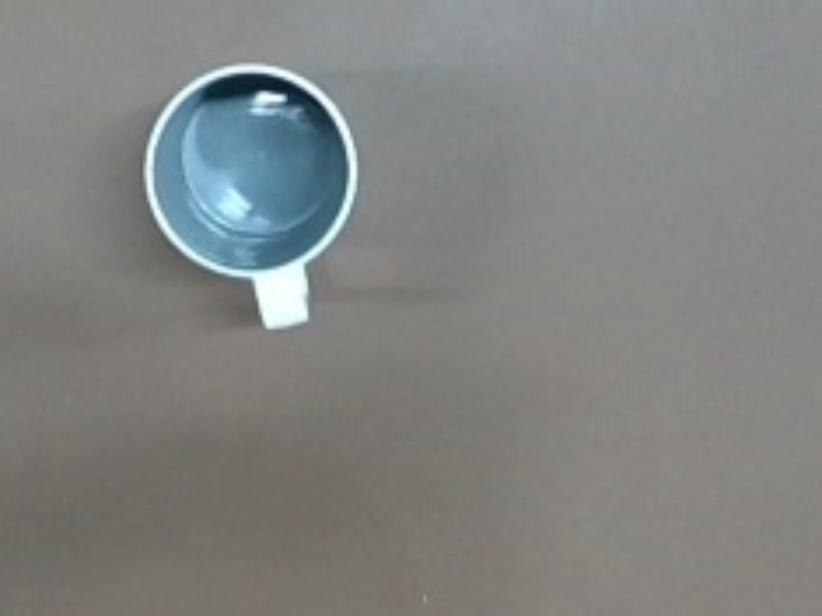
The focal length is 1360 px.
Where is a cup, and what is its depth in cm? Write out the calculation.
Location: (253, 159)
Edge pixels: (211, 270), (289, 75)
Apparent size = √((289 - 211)² + (270 - 75)²) = 210 px
Real size ≈ 9.3 cm
Depth = focal length × real size / apparent size = 1360 × 9.3 / 210 = 60.2 cm
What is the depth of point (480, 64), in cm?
61.5
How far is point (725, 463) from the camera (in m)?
0.639
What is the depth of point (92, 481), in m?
0.641
